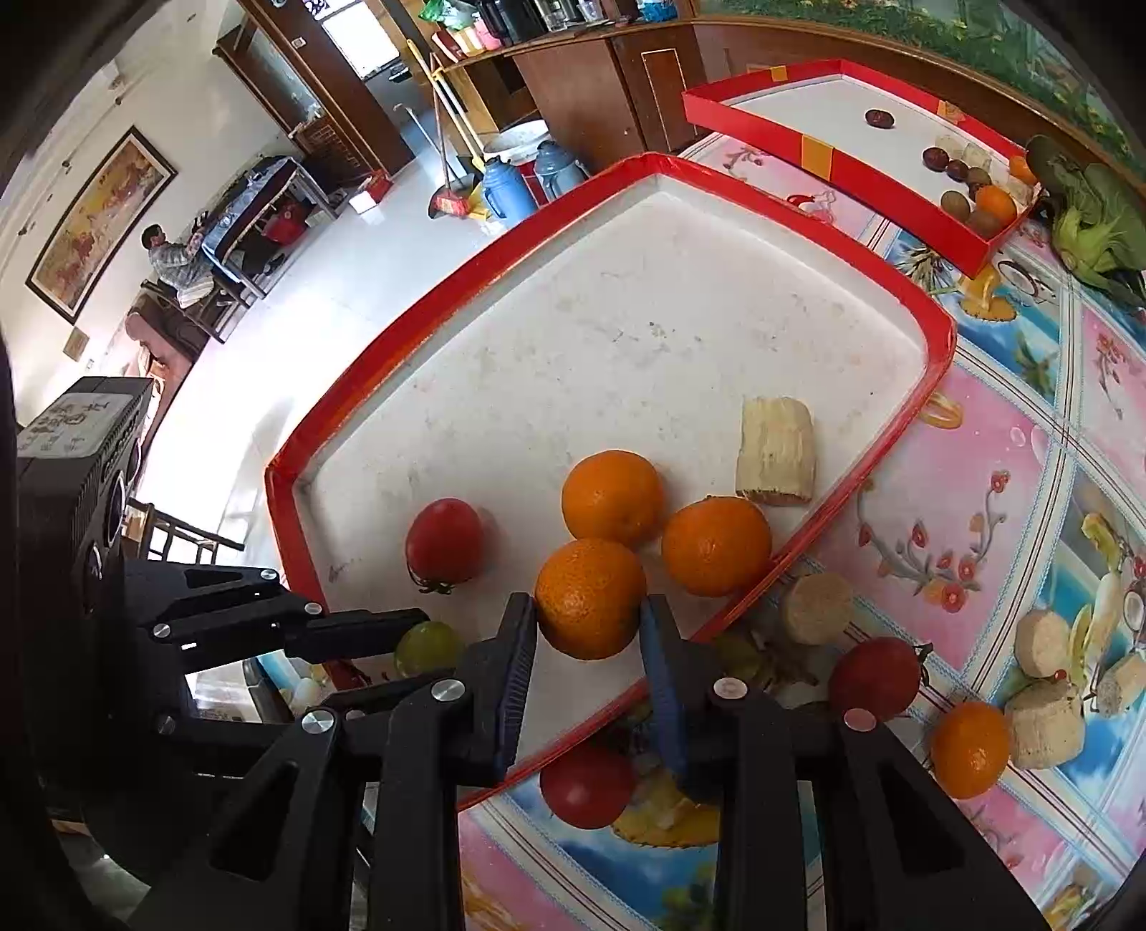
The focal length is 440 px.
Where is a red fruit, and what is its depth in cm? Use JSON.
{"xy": [448, 538], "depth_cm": 16.0}
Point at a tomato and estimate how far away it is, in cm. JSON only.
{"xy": [591, 783], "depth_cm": 12.1}
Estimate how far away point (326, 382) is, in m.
1.60
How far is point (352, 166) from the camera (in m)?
2.51
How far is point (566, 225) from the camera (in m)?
0.22
